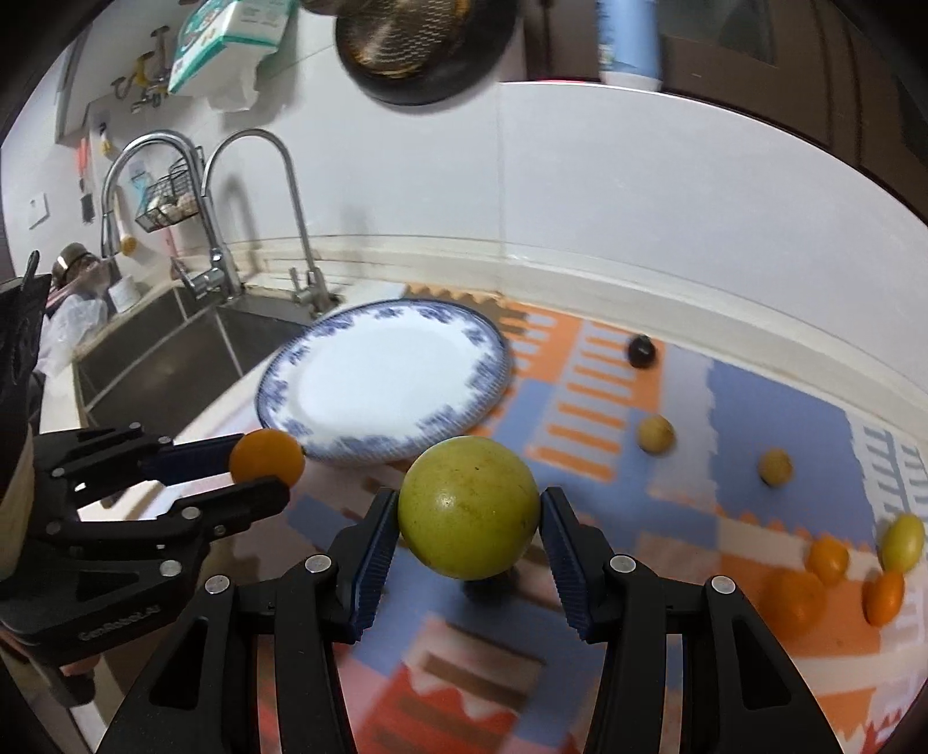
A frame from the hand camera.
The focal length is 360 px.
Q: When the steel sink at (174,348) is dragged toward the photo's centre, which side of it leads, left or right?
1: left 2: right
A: 2
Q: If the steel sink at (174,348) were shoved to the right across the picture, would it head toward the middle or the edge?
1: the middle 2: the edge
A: 1
